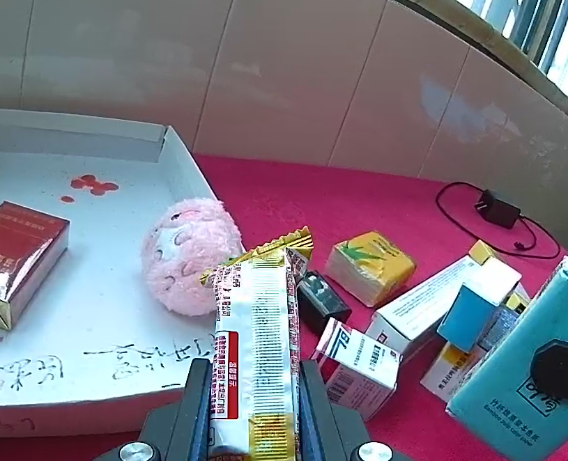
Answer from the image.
Operator: Point (402,87) is how far from the camera in cm?
Robot: 57.9 cm
Operator: What's the distance from my viewpoint to point (333,200) in cm?
Robot: 49.1 cm
Operator: What's the as-the-crow-flies distance from point (288,386) to point (402,87) in cm?
Robot: 56.3 cm
Operator: Length of the straight line joining point (139,459) and point (286,250) in cm?
Robot: 7.7 cm
